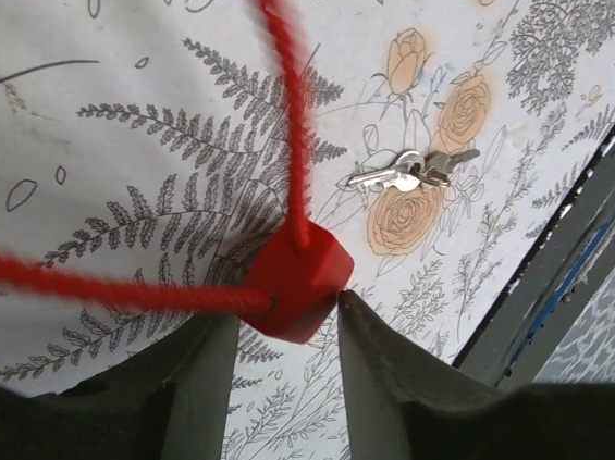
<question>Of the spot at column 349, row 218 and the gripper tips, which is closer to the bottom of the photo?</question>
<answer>the gripper tips</answer>
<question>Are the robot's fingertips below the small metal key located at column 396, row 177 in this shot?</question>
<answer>yes</answer>
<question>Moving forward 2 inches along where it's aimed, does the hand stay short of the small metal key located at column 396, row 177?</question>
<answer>no</answer>
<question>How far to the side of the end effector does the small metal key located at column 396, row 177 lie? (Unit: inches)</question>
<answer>right 1.5</answer>
